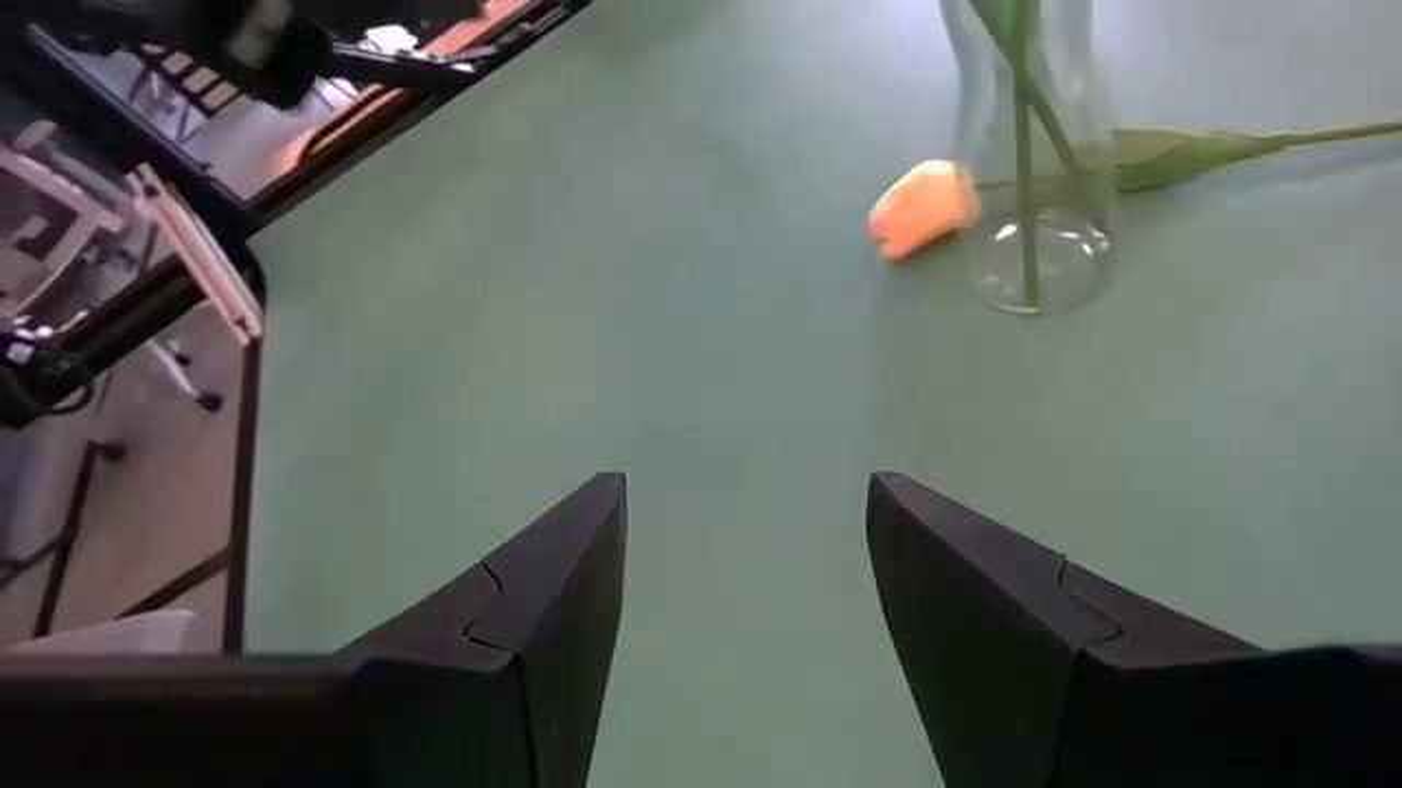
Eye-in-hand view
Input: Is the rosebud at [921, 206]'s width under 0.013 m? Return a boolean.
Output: False
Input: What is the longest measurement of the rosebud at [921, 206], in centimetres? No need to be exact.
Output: It's about 5 cm long.
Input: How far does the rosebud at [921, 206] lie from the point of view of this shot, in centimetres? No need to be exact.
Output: The rosebud at [921, 206] sits about 30 cm away.
